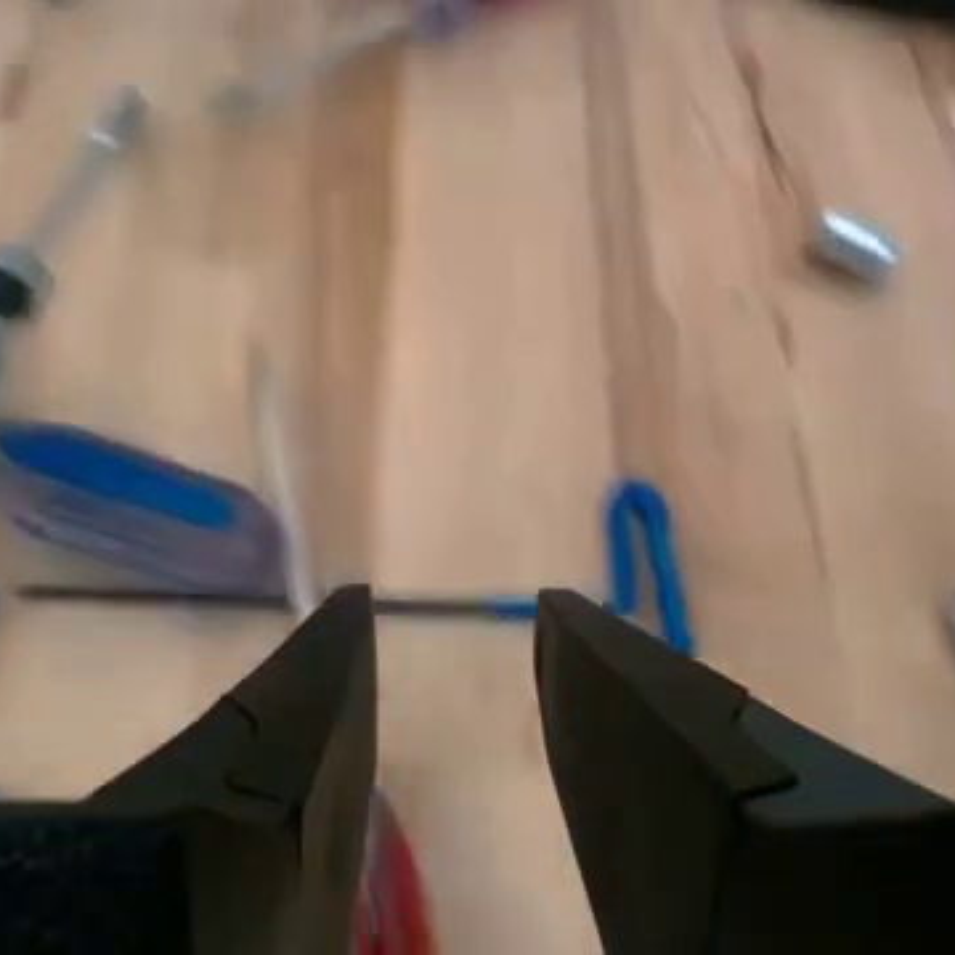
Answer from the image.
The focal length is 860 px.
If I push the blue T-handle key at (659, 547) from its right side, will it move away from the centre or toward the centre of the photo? toward the centre
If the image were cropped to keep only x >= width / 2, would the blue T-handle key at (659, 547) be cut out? no
